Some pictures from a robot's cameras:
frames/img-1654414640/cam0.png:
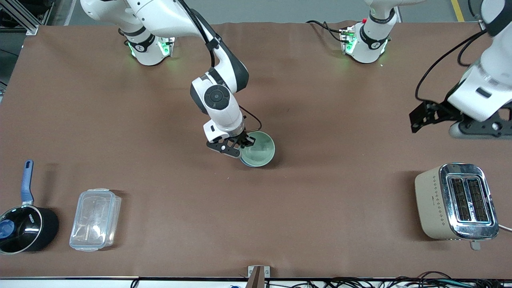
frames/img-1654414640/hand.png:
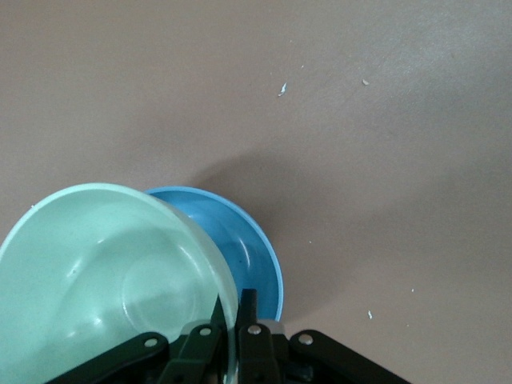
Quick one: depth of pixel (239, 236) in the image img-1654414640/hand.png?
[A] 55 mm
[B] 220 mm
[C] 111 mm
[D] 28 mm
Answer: [B]
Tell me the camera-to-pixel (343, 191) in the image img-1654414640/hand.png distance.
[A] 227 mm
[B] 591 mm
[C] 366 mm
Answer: [A]
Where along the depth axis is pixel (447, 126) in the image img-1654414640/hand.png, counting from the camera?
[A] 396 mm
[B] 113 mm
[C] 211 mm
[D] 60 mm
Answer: [C]
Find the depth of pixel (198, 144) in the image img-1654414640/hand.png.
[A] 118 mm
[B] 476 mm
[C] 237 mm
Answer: [C]
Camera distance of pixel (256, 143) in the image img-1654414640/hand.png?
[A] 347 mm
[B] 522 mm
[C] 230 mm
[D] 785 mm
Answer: [C]
